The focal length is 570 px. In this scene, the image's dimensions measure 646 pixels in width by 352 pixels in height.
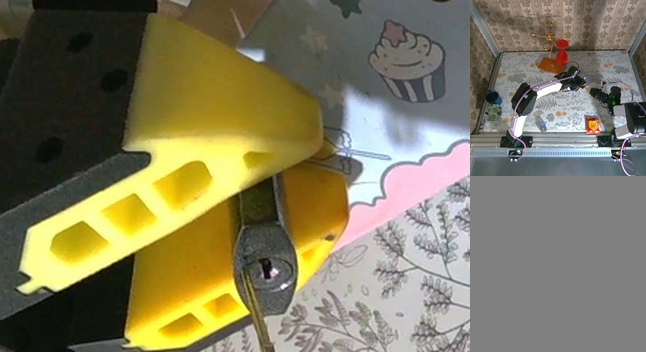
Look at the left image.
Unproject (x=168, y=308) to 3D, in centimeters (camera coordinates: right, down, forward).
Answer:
(-1.5, 3.1, 13.7)

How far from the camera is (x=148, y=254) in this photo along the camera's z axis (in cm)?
14.2

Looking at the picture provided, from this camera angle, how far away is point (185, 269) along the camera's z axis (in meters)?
0.137

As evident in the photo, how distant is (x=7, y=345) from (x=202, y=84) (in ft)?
0.249

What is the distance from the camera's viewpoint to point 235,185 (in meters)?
0.113

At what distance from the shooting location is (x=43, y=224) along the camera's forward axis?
0.104m

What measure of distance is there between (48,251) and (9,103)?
3.0cm

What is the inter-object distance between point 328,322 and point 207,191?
19.3cm

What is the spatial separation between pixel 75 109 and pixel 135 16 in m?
0.024

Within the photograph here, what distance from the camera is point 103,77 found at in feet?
0.356

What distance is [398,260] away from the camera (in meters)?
0.242

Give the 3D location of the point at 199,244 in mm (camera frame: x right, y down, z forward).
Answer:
(-8, 16, 137)

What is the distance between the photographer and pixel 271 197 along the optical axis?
0.113 meters

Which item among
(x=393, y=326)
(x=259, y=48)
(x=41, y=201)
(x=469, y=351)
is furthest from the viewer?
(x=393, y=326)

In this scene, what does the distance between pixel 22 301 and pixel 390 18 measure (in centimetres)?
9.1

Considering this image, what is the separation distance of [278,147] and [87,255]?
0.140 ft

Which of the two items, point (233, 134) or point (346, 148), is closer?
point (233, 134)

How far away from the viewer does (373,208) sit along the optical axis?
0.467 ft

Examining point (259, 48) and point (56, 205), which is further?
point (259, 48)

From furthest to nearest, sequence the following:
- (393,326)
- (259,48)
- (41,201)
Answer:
(393,326) > (259,48) > (41,201)

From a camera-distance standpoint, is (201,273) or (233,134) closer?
(233,134)

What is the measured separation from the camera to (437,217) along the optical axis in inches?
8.87

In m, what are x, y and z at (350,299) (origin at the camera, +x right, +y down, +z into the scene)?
(0.055, 0.059, 0.270)
